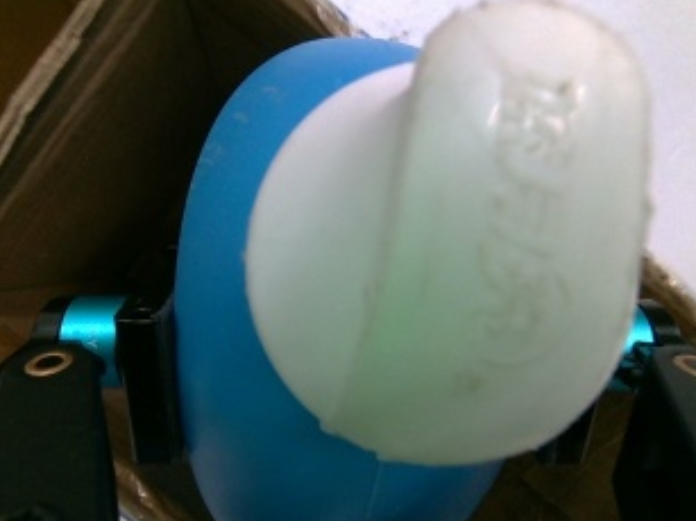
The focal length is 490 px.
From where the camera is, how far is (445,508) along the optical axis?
0.265ft

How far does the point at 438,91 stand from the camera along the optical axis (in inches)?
2.28

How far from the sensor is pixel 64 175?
0.13m

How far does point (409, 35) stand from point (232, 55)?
137 millimetres

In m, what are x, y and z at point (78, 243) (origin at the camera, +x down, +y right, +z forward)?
(-0.006, -0.096, 0.167)

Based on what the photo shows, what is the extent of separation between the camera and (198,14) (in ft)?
0.45

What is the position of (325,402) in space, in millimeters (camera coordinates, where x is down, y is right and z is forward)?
(19, -3, 65)

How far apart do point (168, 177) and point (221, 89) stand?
4.8cm

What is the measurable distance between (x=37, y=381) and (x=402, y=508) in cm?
5.7

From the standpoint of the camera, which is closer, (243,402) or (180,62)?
(243,402)

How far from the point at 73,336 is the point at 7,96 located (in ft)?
0.69

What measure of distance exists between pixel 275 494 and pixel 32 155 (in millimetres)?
93

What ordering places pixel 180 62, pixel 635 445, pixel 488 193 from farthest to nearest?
pixel 180 62
pixel 635 445
pixel 488 193

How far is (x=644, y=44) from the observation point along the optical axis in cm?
27.9

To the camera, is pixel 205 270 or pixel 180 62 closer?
pixel 205 270

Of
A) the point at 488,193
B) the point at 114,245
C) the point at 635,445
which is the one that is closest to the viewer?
the point at 488,193

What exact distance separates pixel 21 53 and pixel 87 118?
14.3 cm

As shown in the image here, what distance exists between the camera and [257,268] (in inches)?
2.59

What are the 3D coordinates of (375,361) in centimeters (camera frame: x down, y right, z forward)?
(1.3, 0.3, 6.2)

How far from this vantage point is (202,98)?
0.19 m

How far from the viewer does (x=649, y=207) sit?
278 mm

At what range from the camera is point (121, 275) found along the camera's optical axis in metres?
0.25

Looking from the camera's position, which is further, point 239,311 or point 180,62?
point 180,62
